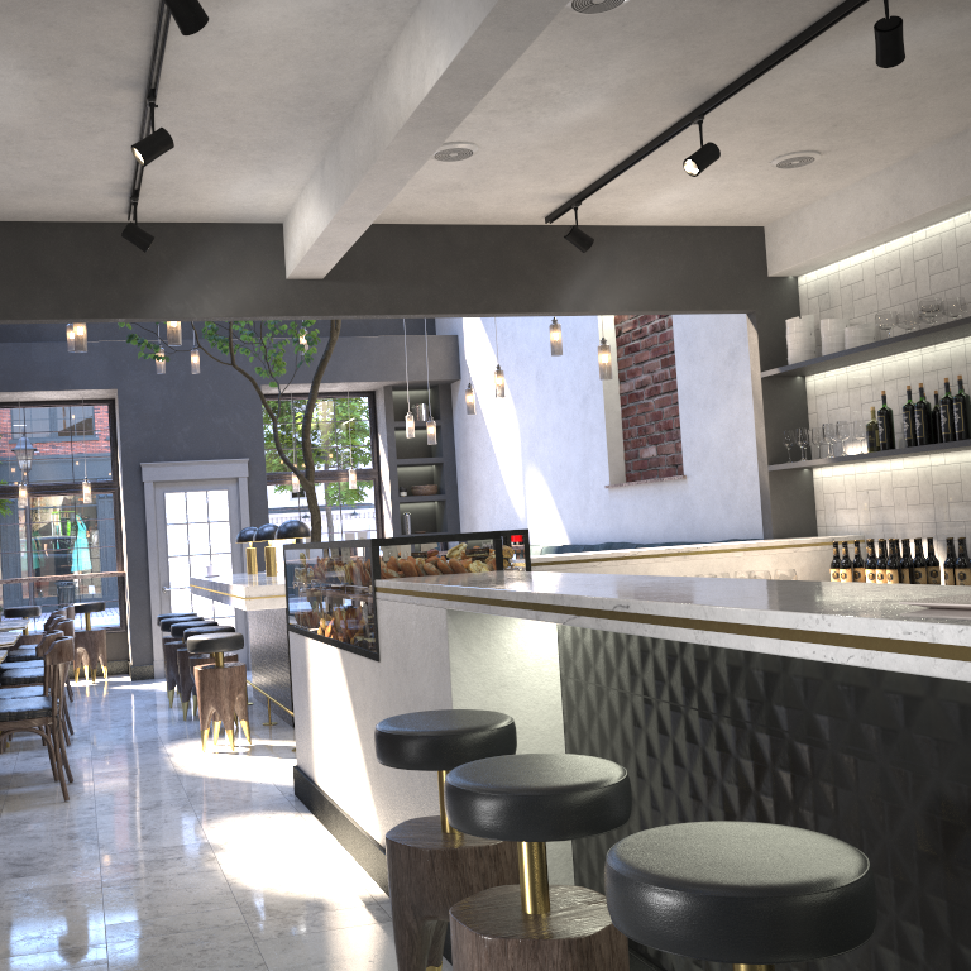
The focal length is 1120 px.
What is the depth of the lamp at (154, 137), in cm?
411.9
